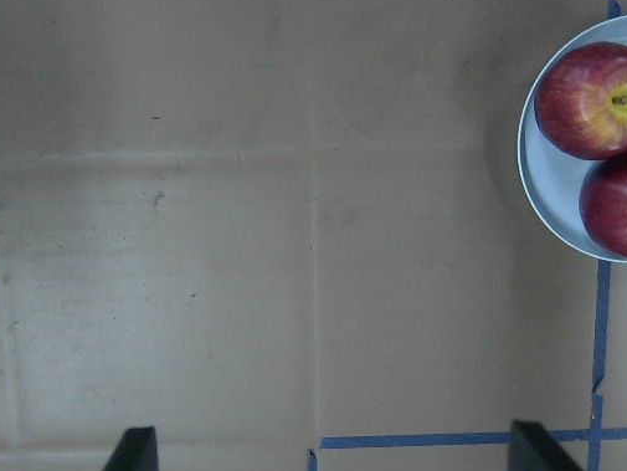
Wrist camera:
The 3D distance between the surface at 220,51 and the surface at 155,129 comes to 0.077 m.
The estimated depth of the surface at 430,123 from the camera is 0.448 m.
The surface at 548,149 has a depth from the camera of 0.445 m.
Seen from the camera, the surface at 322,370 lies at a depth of 0.474 m.
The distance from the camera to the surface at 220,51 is 0.432 m.
